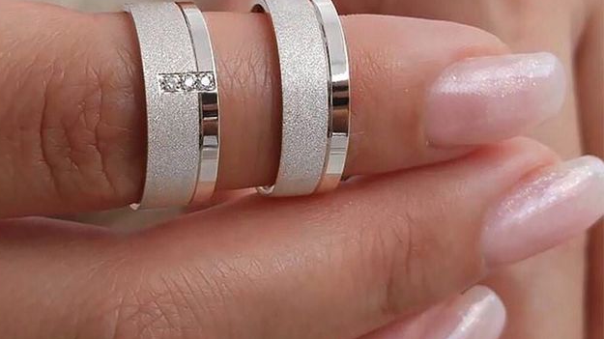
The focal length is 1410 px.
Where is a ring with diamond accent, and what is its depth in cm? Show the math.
Pixel: (178, 104)
Opposite edges: (170, 2), (182, 207)
Size in the image = sqrt((182 - 170)**2 + (207 - 2)**2) = 205 px
Actual size ~ 2.0 cm
Depth = focal length * actual size / size in the image = 1410 * 2.0 / 205 = 13.8 cm
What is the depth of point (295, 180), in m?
0.144
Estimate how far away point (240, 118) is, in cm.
14.1
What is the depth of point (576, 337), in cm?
18.3
